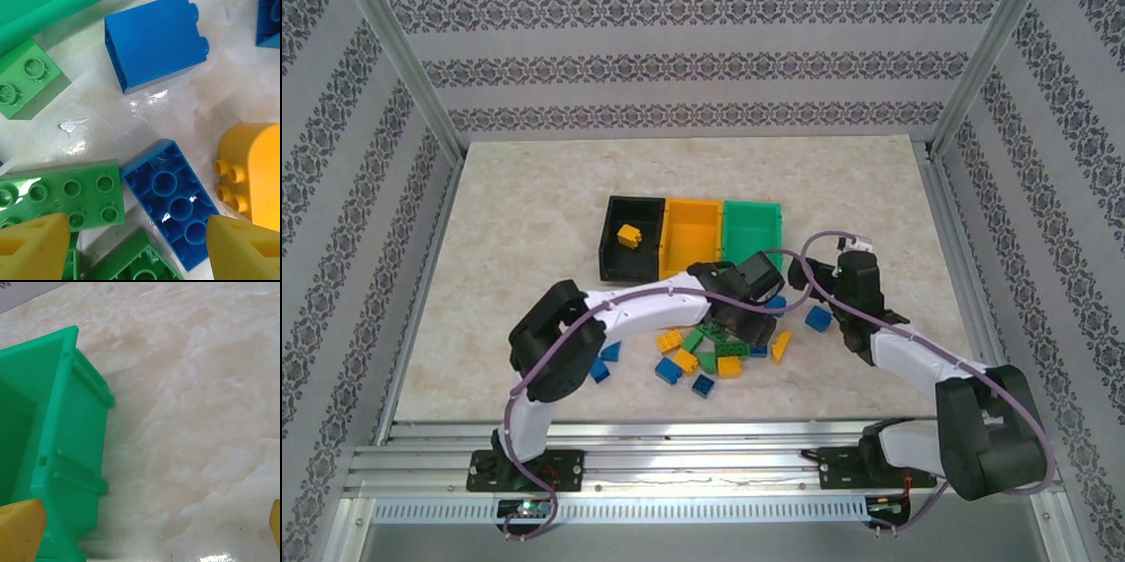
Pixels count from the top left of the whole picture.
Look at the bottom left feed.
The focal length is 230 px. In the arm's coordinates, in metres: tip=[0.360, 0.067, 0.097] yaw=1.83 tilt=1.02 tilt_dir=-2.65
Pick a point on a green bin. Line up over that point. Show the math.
Green bin: at (29, 451)
Where the gripper would land: (200, 530)
Offset right in the image ≈ -0.178 m
Offset up in the image ≈ 0.085 m
Image right, in the arm's axes = (cos(yaw), sin(yaw)) = (cos(1.83), sin(1.83)) = (-0.256, 0.967)
Image up, in the arm's axes = (-sin(yaw), cos(yaw)) = (-0.967, -0.256)
Move = offset right × image right + offset up × image up = -0.178 × (-0.256, 0.967) + 0.085 × (-0.967, -0.256) = (-0.037, -0.194) m
New position = tip + move = (0.360, 0.067) + (-0.037, -0.194) = (0.323, -0.127) m
Length of the move = √((-0.037)² + (-0.194)²) = 0.197 m
Lined up to begin with (within 0.02 m)? 0.197 ≥ 0.02, so no
